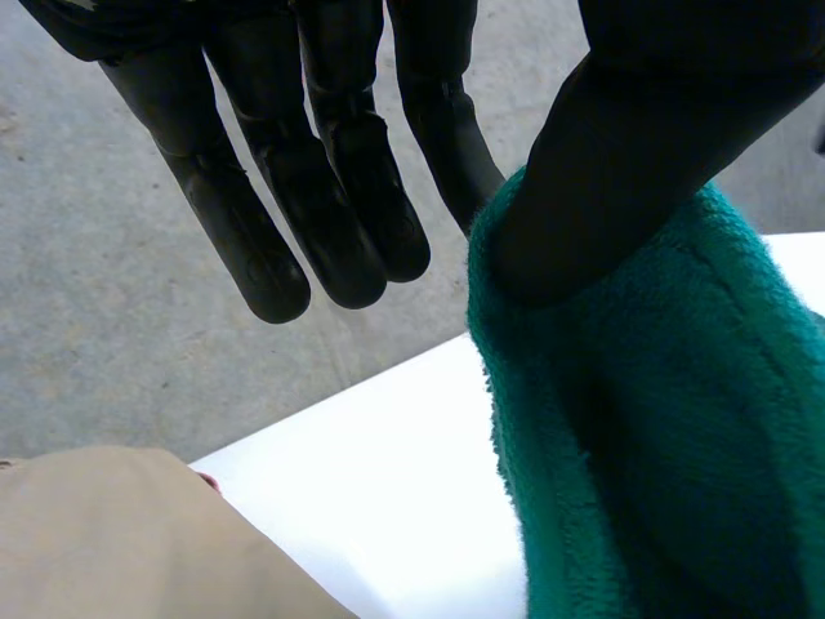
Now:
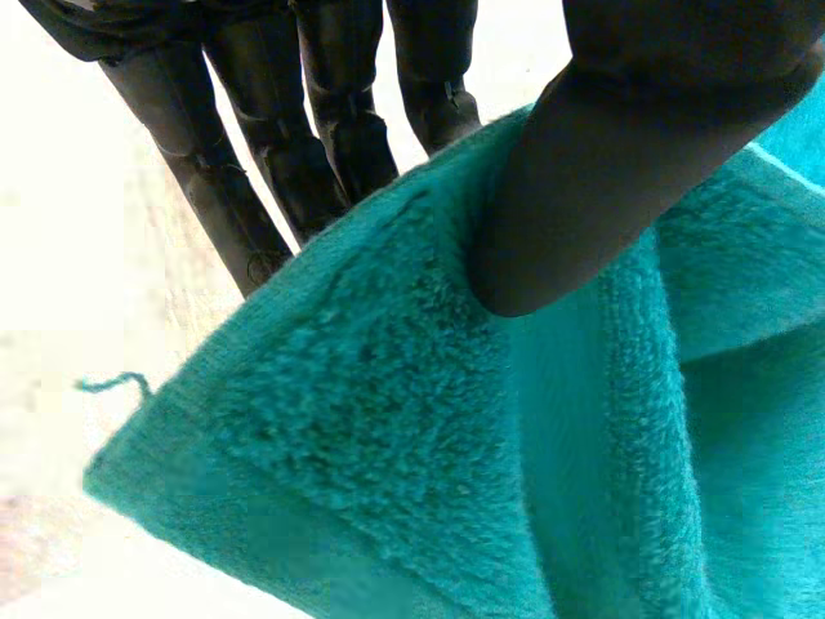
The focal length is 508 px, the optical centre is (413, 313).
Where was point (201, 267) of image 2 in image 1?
hidden
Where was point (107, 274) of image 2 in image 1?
hidden
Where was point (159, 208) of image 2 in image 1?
hidden
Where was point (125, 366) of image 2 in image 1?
hidden
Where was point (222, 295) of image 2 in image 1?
hidden
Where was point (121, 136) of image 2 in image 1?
hidden
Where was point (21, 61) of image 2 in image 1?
out of view
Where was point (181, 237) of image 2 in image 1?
hidden
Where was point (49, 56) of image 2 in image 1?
out of view
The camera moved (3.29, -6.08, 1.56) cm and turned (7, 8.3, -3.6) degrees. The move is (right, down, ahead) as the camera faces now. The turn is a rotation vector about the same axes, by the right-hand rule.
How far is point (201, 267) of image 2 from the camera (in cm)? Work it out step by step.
Match in image 1: hidden, so can't triangulate
Estimated depth ≈ 60.9 cm
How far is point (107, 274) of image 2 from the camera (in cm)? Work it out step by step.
Match in image 1: hidden, so can't triangulate
Estimated depth ≈ 55.2 cm
